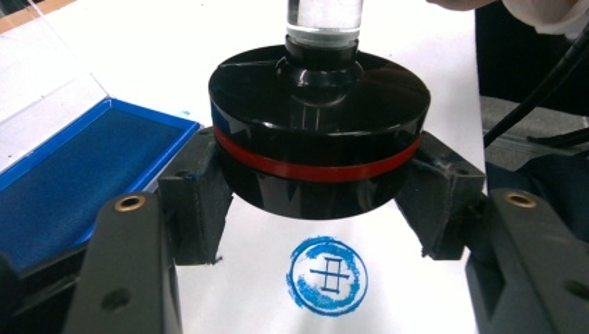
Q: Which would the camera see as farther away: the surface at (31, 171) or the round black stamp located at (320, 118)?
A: surface at (31, 171)
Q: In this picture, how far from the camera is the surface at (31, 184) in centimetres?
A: 17.6
